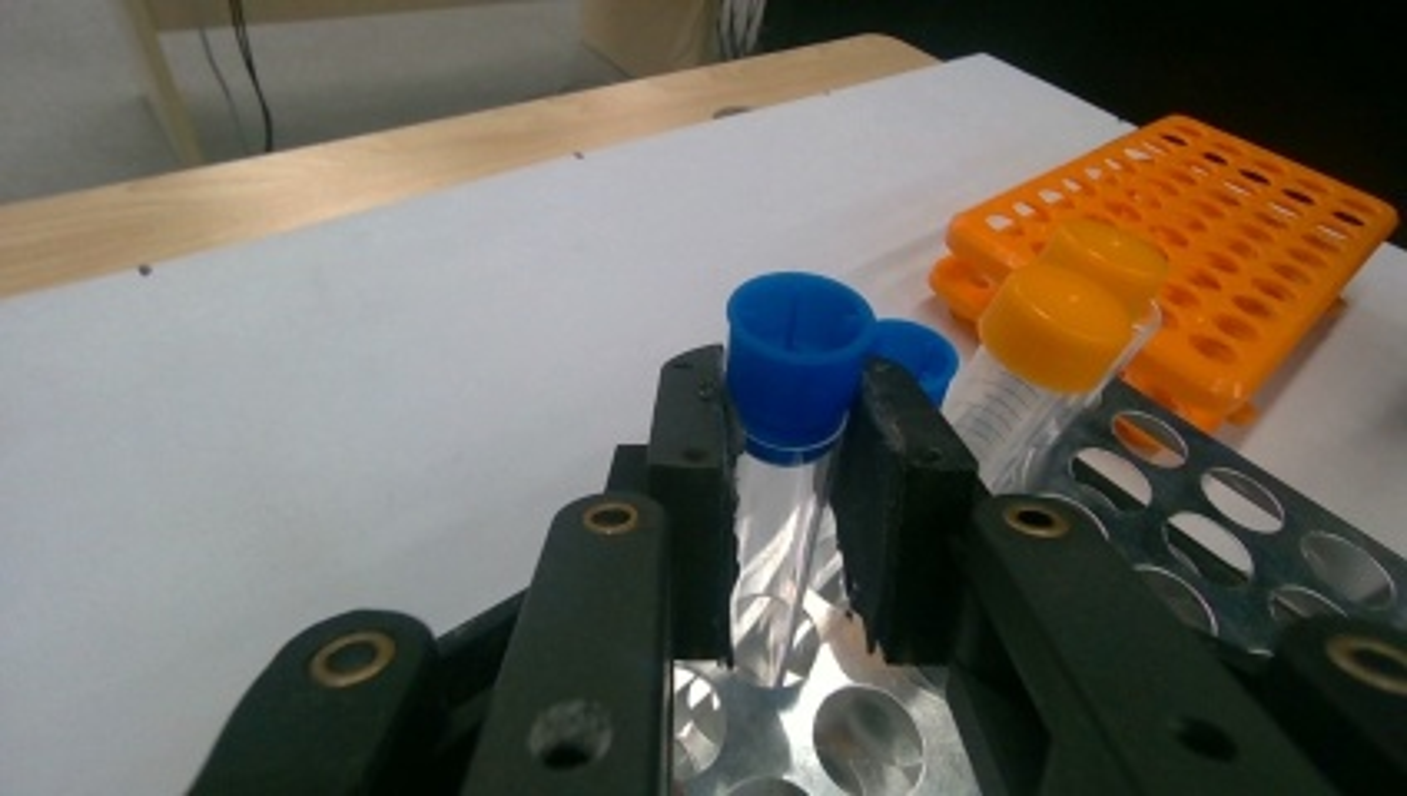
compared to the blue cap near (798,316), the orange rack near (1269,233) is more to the right in this shot.
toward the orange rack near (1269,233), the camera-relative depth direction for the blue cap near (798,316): farther
